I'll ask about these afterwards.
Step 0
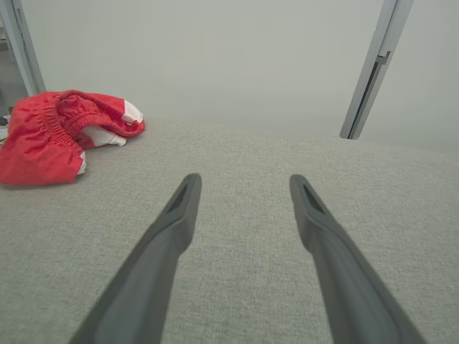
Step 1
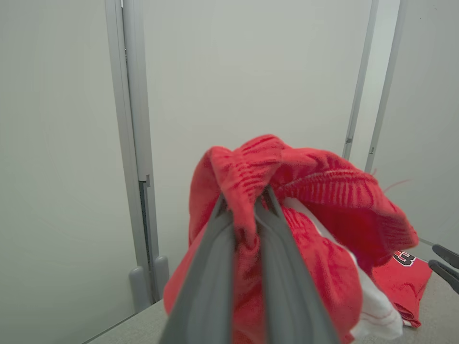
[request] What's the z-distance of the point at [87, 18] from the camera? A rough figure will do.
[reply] 0.40 m
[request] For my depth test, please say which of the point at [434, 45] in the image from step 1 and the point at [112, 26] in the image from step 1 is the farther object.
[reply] The point at [434, 45] in the image from step 1
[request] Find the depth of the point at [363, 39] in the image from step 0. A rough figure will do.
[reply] 0.56 m
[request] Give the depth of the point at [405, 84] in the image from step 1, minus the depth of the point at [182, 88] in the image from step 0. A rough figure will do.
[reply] 0.11 m
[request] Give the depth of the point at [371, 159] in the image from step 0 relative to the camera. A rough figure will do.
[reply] 0.35 m
